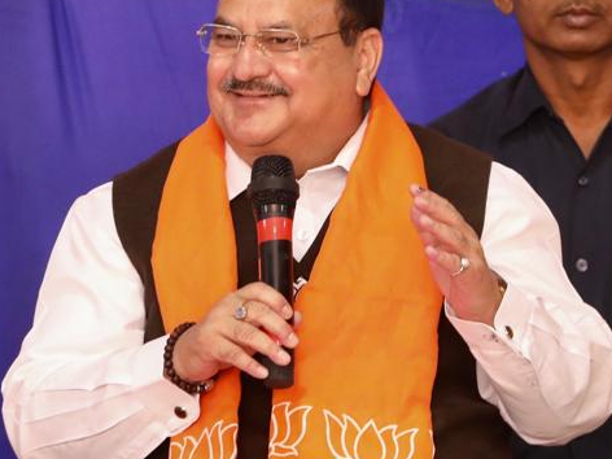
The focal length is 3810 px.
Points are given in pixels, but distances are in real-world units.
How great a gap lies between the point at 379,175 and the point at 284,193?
91 centimetres

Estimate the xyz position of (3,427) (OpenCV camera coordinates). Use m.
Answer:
(-0.80, 0.52, 10.07)

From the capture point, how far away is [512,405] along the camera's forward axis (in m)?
7.00

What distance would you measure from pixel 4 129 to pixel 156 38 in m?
0.47

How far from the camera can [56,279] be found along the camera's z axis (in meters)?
7.46

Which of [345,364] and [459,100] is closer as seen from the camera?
[345,364]

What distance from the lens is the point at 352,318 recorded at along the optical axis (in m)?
7.08

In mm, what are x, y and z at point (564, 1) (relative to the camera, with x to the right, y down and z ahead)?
(605, -533, 8920)

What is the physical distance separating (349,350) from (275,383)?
70 centimetres

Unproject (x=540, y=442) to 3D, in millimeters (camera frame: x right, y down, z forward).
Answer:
(442, 403, 7207)

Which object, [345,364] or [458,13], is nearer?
[345,364]

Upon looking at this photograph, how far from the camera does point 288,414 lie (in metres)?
6.97

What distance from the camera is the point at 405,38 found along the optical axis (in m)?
10.1

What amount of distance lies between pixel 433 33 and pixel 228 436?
3353 mm

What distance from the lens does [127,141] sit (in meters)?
10.1

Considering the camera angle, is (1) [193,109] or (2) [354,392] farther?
(1) [193,109]

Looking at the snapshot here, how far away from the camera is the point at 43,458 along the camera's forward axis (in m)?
7.10

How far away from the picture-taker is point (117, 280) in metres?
7.38

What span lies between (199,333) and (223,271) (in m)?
0.61

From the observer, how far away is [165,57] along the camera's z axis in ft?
33.2

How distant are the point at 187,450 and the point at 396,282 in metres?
0.53
